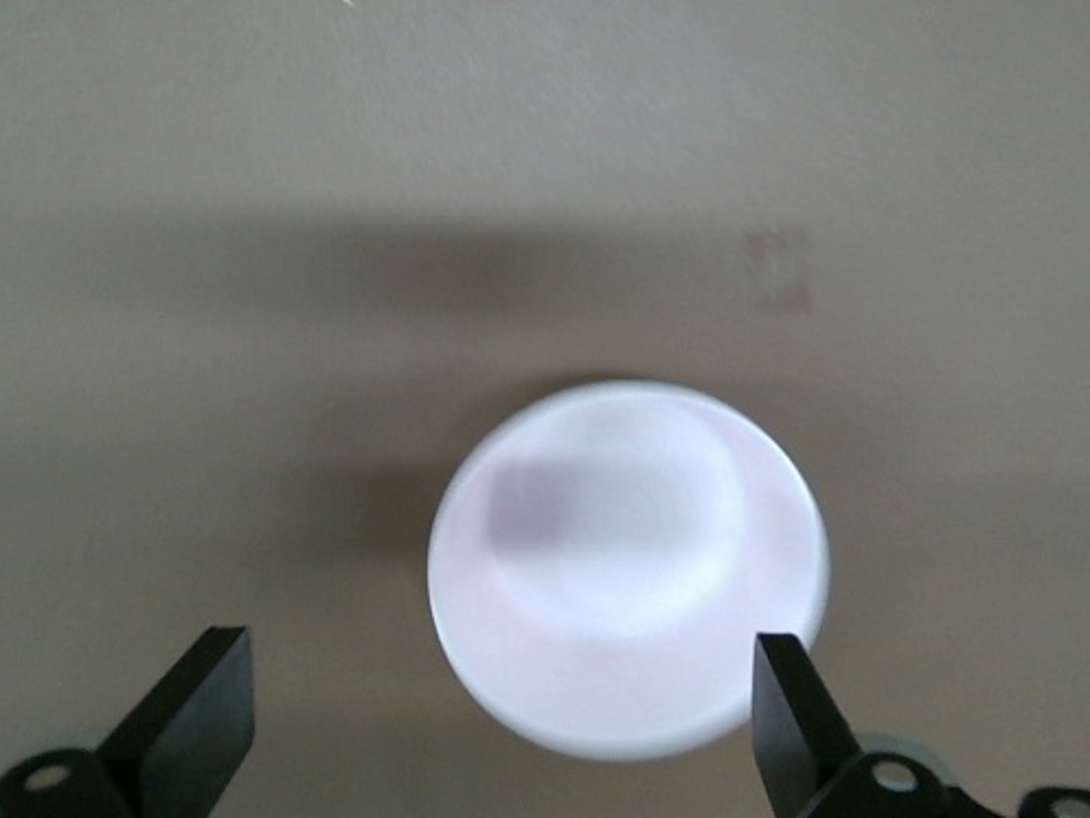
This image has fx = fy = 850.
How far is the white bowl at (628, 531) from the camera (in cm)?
27.8
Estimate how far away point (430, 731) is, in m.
0.314
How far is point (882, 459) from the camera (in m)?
0.302
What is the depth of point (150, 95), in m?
0.266
